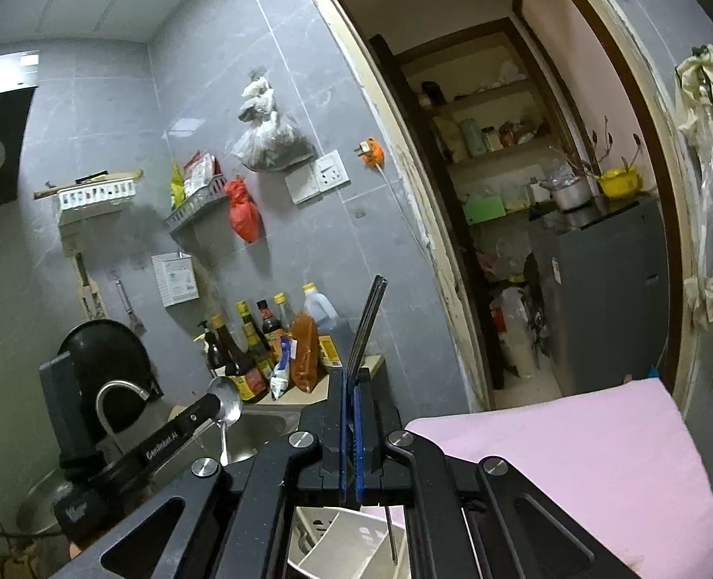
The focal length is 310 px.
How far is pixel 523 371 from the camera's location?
1563 mm

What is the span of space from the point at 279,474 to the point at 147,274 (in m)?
0.983

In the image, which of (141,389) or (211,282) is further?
(211,282)

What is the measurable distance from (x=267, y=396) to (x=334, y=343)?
0.877ft

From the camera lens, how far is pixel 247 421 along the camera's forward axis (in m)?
0.760

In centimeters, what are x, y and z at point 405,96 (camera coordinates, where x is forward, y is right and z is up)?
(133.9, 25.6, 97.9)

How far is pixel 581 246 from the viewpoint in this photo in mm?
851

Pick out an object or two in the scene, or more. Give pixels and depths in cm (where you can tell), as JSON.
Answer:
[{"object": "pink cloth", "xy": [567, 452], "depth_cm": 29.9}, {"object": "white divided basket", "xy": [341, 558], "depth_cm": 22.0}, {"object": "fork", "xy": [366, 321]}]

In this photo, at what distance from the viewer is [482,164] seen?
176.0cm

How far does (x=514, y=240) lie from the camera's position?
5.716 ft

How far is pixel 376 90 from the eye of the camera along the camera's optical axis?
2.100 feet

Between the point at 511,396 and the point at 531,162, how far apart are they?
141.9 cm

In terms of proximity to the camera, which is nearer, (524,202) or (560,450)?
(560,450)

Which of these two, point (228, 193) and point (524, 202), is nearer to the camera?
point (228, 193)

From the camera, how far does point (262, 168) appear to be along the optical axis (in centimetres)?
72.2

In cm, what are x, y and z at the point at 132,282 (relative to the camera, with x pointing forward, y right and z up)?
(75.8, -67.4, 2.7)

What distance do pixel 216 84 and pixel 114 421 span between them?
1.058 metres

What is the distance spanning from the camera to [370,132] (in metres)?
0.676
